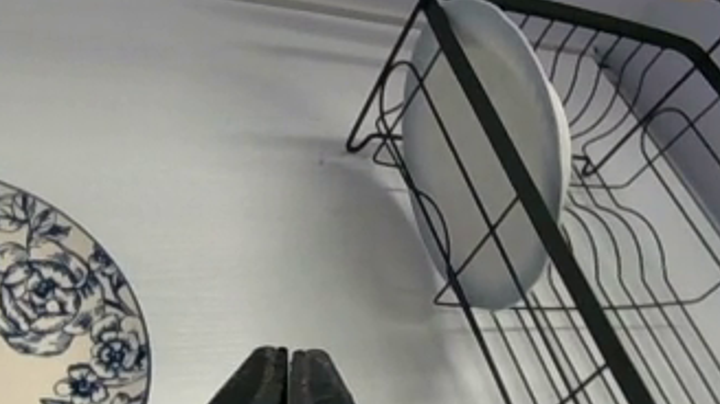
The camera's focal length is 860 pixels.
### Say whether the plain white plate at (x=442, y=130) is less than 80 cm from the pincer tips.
yes

